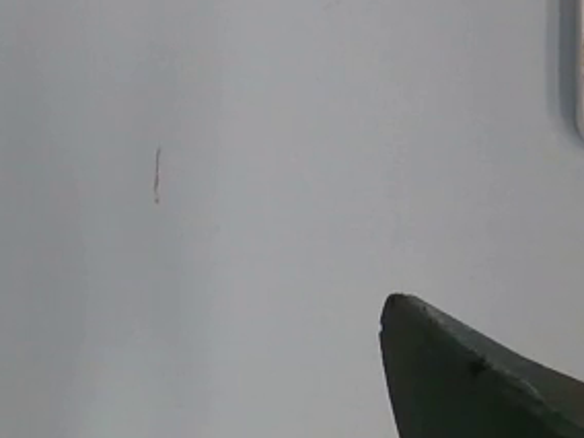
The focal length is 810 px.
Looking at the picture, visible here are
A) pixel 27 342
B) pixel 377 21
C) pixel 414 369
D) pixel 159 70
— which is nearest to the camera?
pixel 414 369

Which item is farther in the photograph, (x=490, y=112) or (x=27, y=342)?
(x=490, y=112)

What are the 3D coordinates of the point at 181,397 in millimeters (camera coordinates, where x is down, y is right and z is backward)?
(78, -48, -347)

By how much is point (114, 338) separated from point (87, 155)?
8.1 cm

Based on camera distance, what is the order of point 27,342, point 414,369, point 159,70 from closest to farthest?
point 414,369
point 27,342
point 159,70

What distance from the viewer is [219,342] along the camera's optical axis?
354mm

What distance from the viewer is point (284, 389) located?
0.360 m

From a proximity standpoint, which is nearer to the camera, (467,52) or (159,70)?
(159,70)

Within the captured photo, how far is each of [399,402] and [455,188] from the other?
25.5 centimetres

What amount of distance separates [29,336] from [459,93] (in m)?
0.228

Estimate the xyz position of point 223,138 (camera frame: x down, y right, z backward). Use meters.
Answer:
(-0.036, -0.032, -0.363)

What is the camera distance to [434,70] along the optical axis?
0.394 m

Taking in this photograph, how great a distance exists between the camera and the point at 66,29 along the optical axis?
1.144 feet

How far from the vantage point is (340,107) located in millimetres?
379

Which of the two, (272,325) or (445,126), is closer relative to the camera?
(272,325)

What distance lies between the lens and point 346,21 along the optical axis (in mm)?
384

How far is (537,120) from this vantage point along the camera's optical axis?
40.5 cm

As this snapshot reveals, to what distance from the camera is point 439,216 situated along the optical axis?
387mm

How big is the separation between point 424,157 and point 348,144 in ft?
0.121

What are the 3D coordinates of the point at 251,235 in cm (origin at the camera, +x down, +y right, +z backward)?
(0.7, -1.9, -36.2)

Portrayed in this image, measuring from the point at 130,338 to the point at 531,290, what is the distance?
0.187 metres

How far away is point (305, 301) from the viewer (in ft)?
1.201
